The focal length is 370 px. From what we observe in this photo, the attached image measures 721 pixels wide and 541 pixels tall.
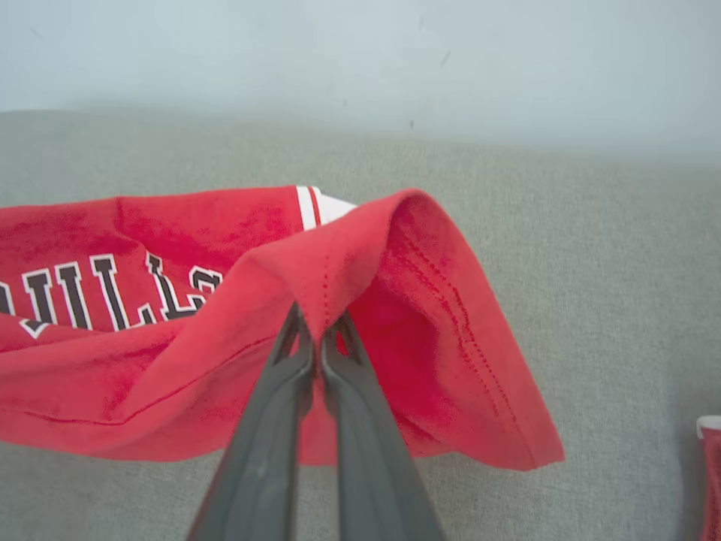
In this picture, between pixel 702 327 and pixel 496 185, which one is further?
pixel 496 185

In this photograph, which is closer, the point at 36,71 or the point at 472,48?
the point at 472,48

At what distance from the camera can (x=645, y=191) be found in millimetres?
315

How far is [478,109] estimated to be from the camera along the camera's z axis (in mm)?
460

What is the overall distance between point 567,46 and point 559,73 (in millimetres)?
30

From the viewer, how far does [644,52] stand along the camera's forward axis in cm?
37.1

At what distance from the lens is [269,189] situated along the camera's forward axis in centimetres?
26.1

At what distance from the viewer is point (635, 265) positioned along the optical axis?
271mm

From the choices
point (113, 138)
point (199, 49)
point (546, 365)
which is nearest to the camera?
point (546, 365)

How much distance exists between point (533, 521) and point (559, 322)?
0.376 ft

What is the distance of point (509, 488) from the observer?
0.657ft

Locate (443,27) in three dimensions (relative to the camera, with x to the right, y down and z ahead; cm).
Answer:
(8.6, -25.2, 38.6)

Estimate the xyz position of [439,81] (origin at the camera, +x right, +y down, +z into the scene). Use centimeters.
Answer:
(9.3, -22.1, 43.9)

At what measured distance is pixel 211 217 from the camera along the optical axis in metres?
0.255

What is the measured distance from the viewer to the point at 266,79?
0.475 meters

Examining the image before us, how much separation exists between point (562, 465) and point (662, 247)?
18.1 cm

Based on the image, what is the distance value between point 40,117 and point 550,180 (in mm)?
536

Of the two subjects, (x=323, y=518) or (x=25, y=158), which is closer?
(x=323, y=518)

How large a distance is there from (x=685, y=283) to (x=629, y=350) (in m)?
0.075

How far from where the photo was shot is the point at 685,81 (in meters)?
0.386

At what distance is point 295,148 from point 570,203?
0.776 ft

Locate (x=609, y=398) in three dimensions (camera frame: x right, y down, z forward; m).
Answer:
(0.144, 0.074, 0.223)

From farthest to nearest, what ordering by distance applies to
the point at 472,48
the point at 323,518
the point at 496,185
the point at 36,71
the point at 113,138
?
1. the point at 36,71
2. the point at 472,48
3. the point at 113,138
4. the point at 496,185
5. the point at 323,518
